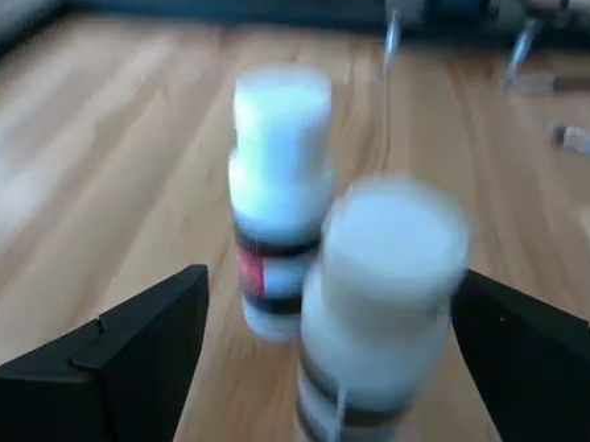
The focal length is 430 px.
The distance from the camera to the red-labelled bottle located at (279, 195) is 12.2 cm.
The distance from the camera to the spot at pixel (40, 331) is 17.3 cm.
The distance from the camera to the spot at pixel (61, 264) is 19.7 cm.
